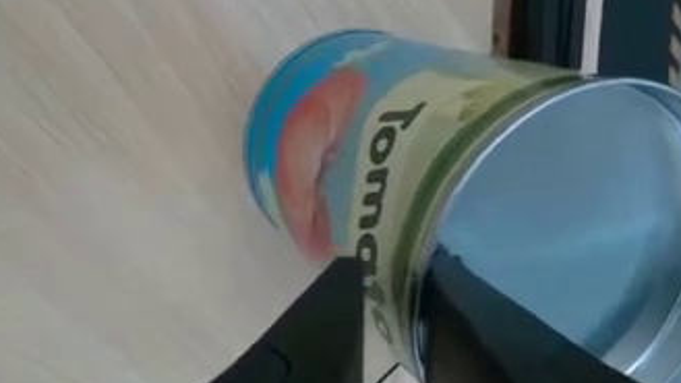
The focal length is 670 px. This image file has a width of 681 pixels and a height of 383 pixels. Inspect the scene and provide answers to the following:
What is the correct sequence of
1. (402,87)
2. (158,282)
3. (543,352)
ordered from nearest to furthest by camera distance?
(543,352)
(402,87)
(158,282)

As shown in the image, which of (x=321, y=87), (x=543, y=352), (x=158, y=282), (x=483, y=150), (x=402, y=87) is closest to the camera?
(x=543, y=352)

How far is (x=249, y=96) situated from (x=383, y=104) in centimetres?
5.3

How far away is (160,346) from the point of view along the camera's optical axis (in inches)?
7.08

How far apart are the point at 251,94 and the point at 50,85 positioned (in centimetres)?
4.7

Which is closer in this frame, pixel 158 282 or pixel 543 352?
pixel 543 352

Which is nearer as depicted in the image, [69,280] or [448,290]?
[448,290]

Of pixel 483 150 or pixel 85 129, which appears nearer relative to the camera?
pixel 483 150

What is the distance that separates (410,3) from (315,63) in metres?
0.04

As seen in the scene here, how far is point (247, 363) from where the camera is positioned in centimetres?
6.7

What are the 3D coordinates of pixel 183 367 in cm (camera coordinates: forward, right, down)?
(18.4, -4.3, 4.8)

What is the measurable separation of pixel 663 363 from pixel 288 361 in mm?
97

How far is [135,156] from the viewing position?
16.3 cm

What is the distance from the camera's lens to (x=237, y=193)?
175 mm

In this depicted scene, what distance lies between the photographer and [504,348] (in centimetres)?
7.4

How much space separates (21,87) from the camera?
0.15 m

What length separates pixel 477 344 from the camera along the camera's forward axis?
3.05 inches

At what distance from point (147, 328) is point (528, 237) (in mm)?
104

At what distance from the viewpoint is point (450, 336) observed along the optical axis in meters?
0.09

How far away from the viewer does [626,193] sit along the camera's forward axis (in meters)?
0.13

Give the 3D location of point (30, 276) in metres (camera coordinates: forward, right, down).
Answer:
(0.162, -0.076, 0.021)

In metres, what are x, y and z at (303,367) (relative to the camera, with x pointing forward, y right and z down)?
(0.067, -0.004, 0.018)

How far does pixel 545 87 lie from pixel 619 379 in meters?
0.06
